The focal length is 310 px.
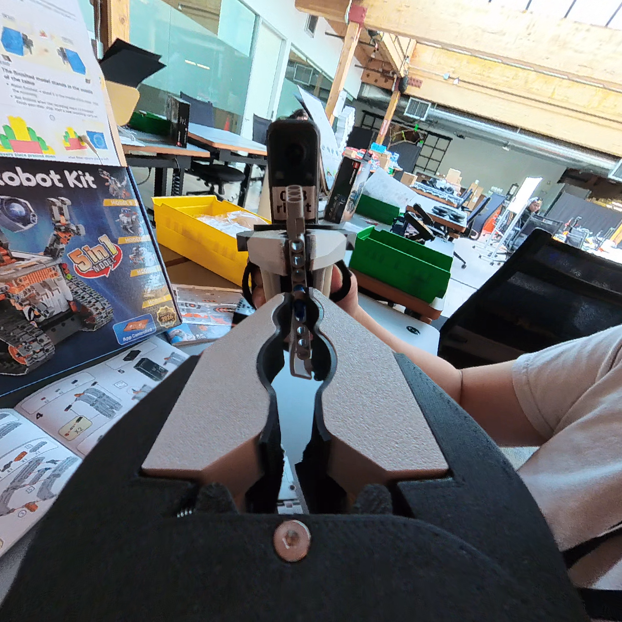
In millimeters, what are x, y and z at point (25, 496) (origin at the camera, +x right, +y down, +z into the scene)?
(-229, 148, 237)

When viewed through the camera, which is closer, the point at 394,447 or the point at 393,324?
the point at 394,447

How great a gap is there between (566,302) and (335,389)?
3.603ft

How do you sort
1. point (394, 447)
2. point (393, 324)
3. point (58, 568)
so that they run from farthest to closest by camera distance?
1. point (393, 324)
2. point (394, 447)
3. point (58, 568)

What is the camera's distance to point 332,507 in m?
0.304

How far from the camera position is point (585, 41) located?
4.536m

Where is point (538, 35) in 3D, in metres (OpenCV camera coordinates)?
(3.232, -3.915, 4.727)

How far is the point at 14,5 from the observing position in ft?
1.225

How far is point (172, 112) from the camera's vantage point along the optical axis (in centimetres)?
218.3

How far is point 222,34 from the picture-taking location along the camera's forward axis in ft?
16.363

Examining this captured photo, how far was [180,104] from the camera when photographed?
201.2 centimetres

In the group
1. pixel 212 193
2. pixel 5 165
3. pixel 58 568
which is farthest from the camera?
pixel 212 193

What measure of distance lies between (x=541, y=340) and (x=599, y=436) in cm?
91.7

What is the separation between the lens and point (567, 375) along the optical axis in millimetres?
327

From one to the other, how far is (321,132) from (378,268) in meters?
0.827

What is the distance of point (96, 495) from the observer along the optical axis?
58 mm

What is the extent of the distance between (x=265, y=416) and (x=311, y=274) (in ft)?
0.409

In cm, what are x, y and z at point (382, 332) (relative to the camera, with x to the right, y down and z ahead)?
(8.7, 2.7, 39.0)

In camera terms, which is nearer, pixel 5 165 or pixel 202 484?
pixel 202 484

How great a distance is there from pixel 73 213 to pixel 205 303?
257 millimetres

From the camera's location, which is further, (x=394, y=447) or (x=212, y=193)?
(x=212, y=193)

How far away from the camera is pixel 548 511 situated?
26.3 cm

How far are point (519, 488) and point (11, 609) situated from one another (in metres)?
0.087
